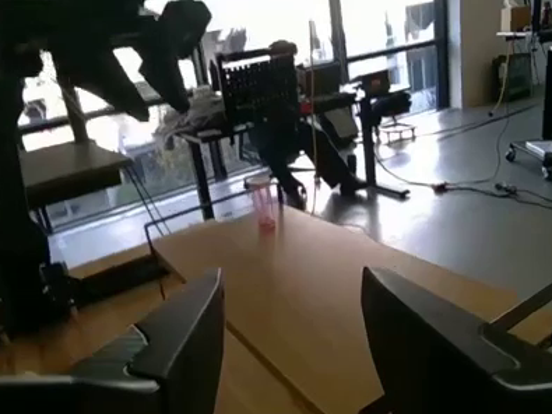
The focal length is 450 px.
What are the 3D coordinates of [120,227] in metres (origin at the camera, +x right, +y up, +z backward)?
(-1.271, -0.165, -3.662)

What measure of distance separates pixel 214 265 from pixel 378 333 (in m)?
0.426

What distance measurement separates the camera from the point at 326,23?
4673 millimetres

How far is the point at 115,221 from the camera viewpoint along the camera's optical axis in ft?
12.430

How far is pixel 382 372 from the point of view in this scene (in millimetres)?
94

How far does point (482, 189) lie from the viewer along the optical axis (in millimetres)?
3276

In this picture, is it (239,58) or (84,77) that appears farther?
(239,58)

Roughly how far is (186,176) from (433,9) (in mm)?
3516

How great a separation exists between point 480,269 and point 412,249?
39.3 cm

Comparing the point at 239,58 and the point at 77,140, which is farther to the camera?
the point at 239,58

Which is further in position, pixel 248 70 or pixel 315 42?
pixel 315 42

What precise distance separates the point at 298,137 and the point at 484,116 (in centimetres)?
289.3

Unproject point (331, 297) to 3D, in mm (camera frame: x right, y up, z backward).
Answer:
(52, -83, -423)

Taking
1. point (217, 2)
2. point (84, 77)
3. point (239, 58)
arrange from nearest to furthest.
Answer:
point (84, 77), point (239, 58), point (217, 2)

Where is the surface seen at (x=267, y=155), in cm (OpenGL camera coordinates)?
(-6.4, 38.0, -337.9)

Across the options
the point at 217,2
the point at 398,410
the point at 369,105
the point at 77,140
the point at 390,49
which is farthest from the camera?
the point at 390,49

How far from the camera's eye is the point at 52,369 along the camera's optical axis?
1.991ft

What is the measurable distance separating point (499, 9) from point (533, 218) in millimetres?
3728

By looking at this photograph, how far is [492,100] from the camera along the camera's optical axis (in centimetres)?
571.4

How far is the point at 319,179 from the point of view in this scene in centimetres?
381.9

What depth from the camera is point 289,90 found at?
254.6 cm

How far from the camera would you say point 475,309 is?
0.374 metres

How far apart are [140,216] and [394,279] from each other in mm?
3948
